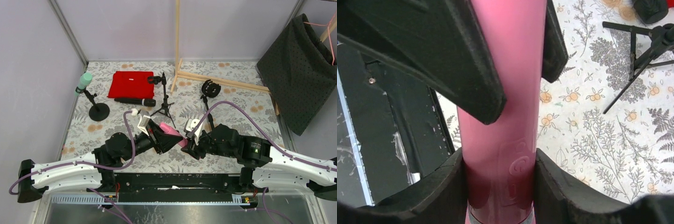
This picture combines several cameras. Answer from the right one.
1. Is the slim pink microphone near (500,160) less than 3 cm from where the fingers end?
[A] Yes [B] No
B
